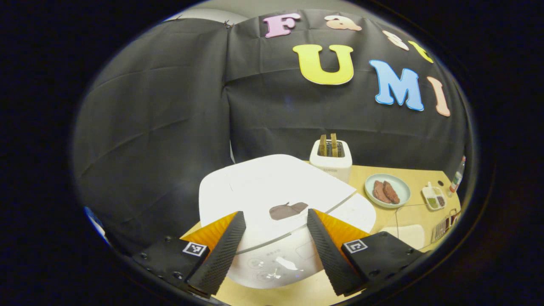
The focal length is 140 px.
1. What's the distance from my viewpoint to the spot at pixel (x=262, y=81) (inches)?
Roughly 29.2 inches.
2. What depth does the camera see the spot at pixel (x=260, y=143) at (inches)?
35.6 inches, roughly.
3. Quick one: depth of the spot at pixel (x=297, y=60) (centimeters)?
The camera is 60.0 centimeters from the spot at pixel (x=297, y=60).
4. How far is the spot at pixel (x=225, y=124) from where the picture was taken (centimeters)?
The spot at pixel (x=225, y=124) sits about 93.2 centimeters away.
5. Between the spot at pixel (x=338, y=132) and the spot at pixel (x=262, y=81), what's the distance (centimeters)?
Straight line: 57.5 centimeters.
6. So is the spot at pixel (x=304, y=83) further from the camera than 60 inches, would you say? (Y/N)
N
